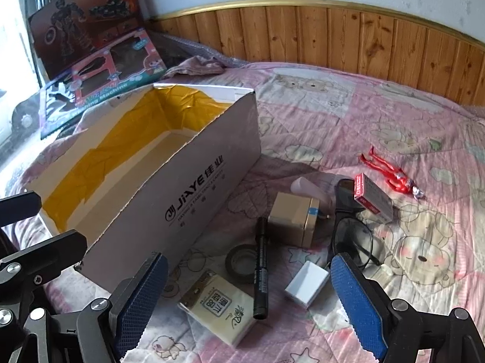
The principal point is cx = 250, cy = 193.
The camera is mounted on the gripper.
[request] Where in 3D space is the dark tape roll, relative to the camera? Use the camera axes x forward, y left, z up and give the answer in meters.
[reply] 0.277, 0.008, -0.083
